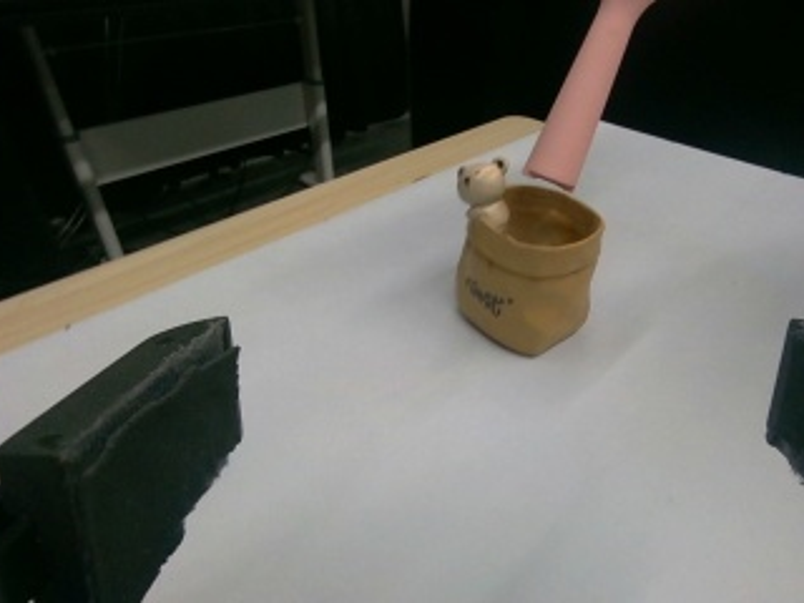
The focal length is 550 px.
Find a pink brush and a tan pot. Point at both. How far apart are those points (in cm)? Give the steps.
Pink brush: pixel (559, 152), depth ~ 30.1 cm
Tan pot: pixel (526, 270), depth ~ 29.2 cm
Gap across the image ~ 6.9 cm
Depth gap = 30.1 - 29.2 = 0.9 cm
Straight-line distance = sqrt(gap across the image**2 + depth gap**2) = sqrt(6.9**2 + 0.9**2) = 7.0 cm
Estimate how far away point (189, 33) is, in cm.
147.5
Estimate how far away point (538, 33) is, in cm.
122.5
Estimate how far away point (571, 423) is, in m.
0.29
